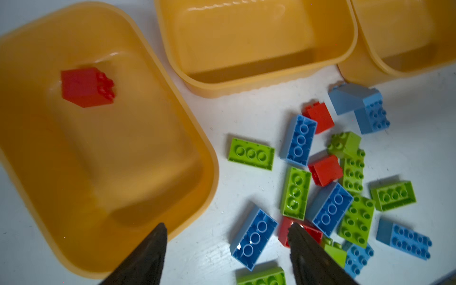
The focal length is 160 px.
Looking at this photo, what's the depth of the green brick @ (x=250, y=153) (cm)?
approx. 23.1 cm
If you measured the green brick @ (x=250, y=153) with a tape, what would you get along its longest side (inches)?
approx. 2.5 in
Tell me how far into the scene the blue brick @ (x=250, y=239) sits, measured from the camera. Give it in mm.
approx. 205 mm
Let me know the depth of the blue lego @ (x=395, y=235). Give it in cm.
approx. 23.1 cm
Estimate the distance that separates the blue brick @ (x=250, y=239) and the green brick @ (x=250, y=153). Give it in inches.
approx. 4.1 in
